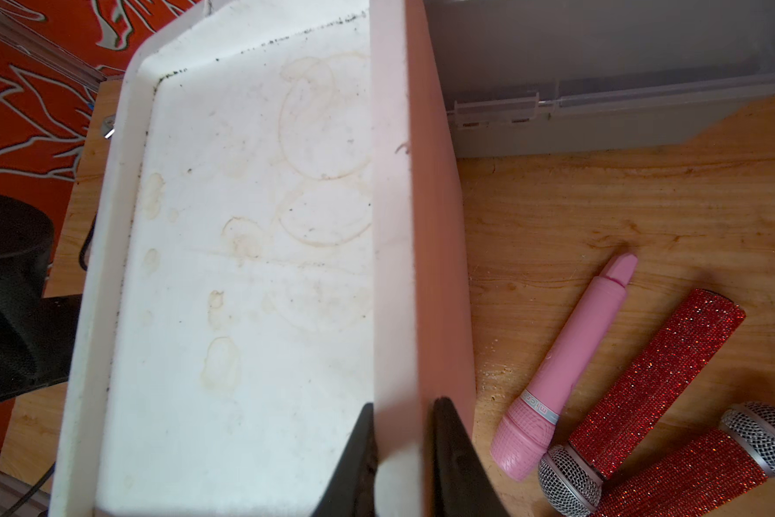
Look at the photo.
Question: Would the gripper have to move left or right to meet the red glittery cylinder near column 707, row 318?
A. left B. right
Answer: B.

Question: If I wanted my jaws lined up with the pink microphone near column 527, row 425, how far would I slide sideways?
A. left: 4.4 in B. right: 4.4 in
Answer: B.

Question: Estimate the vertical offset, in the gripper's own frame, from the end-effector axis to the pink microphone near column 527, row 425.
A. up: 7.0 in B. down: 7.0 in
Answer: B.

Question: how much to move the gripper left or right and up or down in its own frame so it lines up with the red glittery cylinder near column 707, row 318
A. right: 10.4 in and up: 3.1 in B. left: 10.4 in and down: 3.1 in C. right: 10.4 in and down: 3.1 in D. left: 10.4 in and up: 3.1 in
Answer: C.

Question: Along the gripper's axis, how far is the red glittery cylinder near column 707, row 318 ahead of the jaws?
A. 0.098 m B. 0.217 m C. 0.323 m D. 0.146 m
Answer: D.

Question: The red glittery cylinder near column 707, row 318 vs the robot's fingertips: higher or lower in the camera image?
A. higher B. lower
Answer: A.

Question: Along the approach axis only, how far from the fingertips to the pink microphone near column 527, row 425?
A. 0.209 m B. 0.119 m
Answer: B.

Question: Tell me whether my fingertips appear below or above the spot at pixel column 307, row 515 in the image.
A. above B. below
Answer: A.

